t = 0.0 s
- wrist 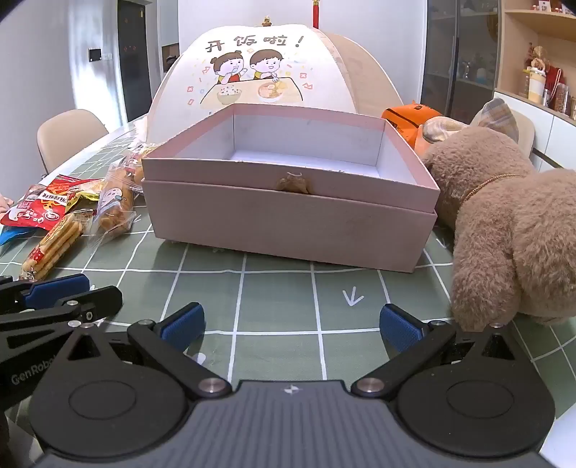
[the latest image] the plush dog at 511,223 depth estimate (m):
0.121
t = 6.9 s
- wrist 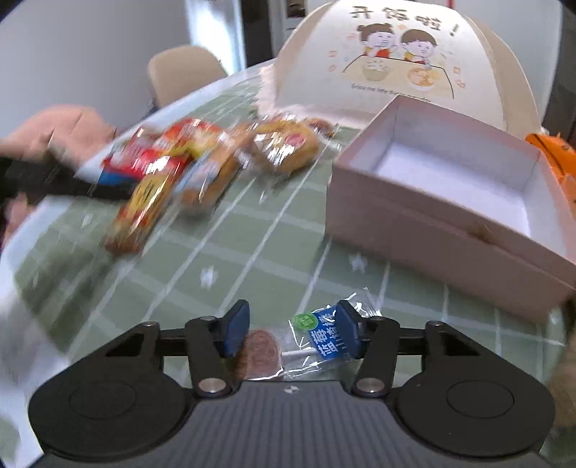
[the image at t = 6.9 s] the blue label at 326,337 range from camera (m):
0.154
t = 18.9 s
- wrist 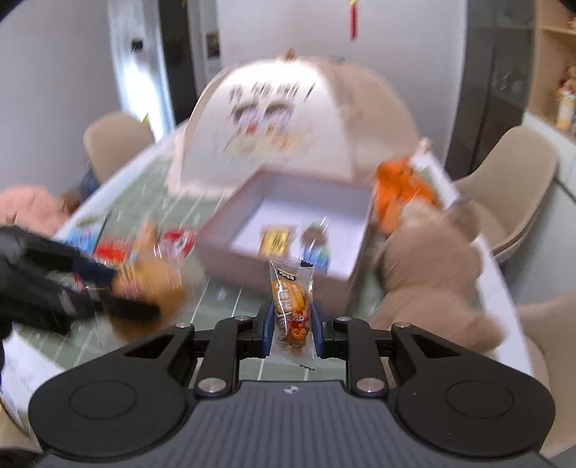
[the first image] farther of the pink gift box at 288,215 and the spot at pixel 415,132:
spot at pixel 415,132
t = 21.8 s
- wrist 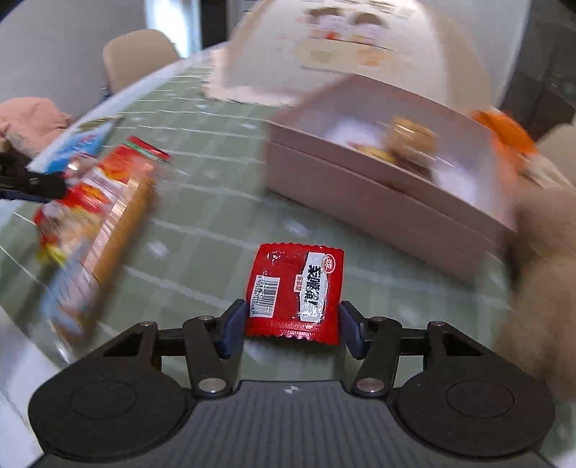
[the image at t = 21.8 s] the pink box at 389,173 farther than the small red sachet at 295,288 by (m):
0.028
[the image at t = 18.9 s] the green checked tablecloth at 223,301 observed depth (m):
0.330
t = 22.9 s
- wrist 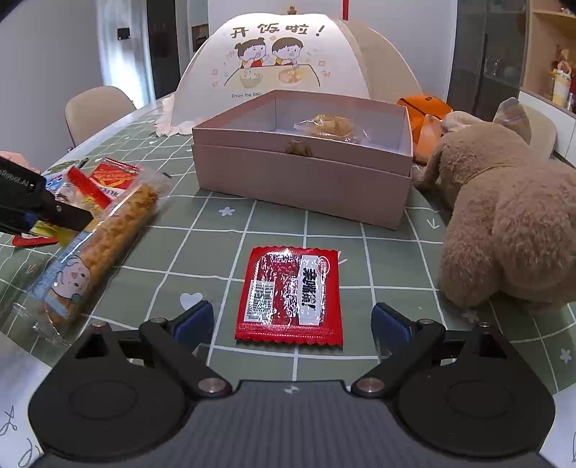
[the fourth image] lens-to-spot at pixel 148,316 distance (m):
0.160
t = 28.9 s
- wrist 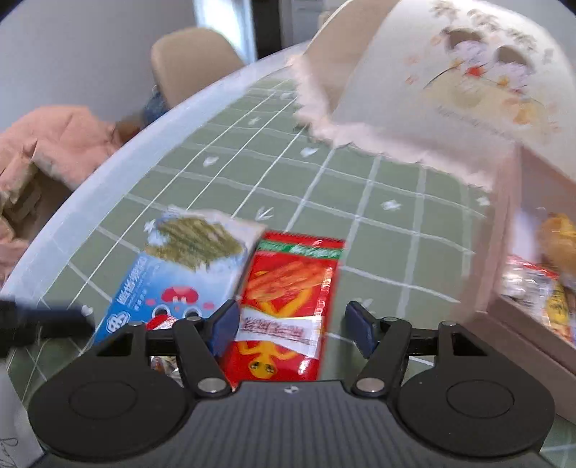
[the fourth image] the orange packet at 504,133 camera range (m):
0.253
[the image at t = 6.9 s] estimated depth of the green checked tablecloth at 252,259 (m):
0.205
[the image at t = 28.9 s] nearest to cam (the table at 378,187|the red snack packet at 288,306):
red snack packet
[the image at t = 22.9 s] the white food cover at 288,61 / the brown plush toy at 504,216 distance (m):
0.435
